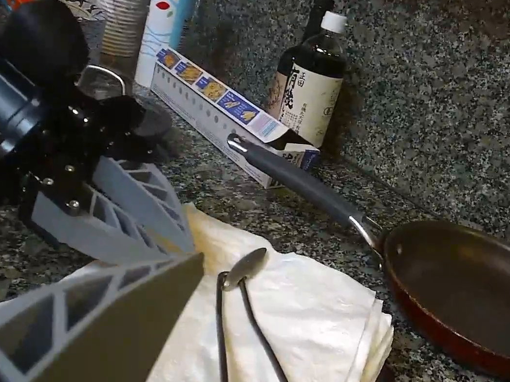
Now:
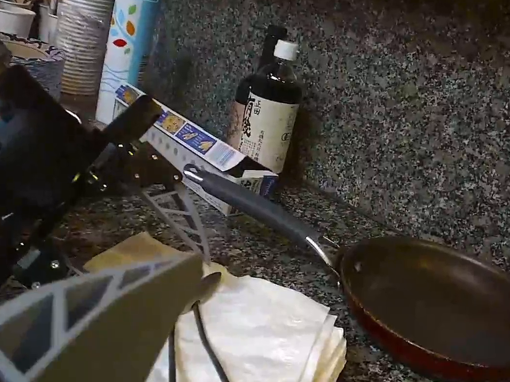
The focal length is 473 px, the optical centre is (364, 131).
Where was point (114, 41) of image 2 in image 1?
[157, 3]
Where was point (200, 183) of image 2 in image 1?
[243, 153]
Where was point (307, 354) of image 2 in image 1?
[357, 340]
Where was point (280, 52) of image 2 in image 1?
[328, 24]
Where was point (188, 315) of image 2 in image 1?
[234, 293]
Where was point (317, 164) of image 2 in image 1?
[356, 140]
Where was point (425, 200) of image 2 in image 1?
[466, 186]
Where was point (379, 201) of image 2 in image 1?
[418, 183]
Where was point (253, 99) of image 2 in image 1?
[297, 70]
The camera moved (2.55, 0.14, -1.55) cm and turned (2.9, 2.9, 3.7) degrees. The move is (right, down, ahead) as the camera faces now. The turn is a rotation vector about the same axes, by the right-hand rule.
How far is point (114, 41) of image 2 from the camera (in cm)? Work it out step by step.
In image 1: (157, 3)
Lens distortion: too large to triangulate
Depth ≈ 70.6 cm
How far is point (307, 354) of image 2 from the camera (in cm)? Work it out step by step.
In image 1: (357, 340)
Lens distortion: too large to triangulate
Depth ≈ 28.1 cm
